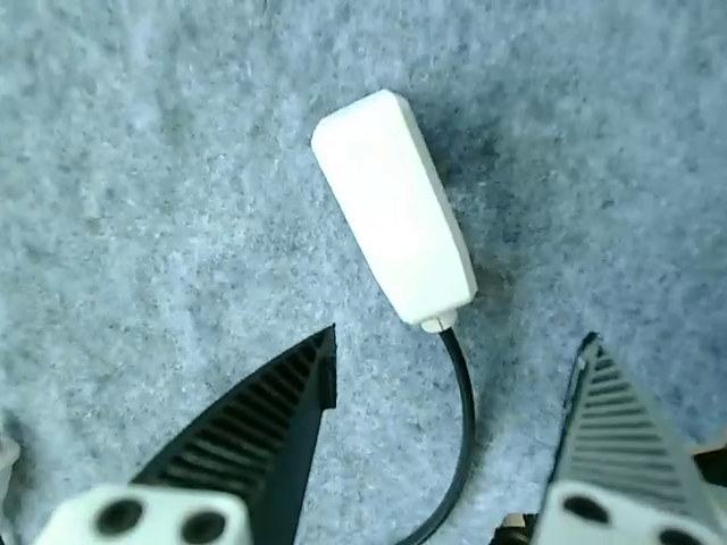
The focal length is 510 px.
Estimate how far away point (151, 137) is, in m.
0.135
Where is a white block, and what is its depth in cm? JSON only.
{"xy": [393, 204], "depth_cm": 10.7}
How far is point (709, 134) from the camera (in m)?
0.122
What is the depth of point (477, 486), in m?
0.166
